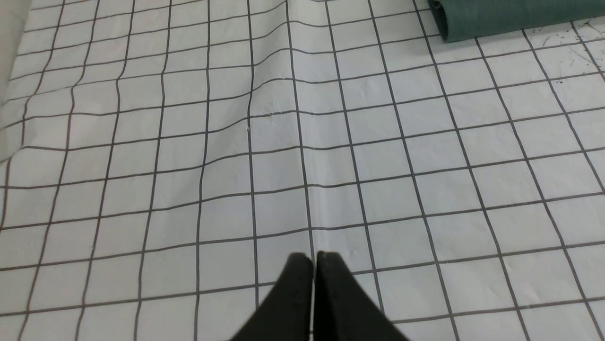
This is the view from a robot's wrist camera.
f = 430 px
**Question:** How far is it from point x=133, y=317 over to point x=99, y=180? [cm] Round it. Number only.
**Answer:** 14

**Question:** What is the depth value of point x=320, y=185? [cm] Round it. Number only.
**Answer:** 36

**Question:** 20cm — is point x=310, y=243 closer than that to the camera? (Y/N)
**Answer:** N

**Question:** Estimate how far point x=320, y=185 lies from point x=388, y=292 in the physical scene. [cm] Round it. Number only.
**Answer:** 10

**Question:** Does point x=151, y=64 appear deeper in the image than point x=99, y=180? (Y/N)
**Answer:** Y

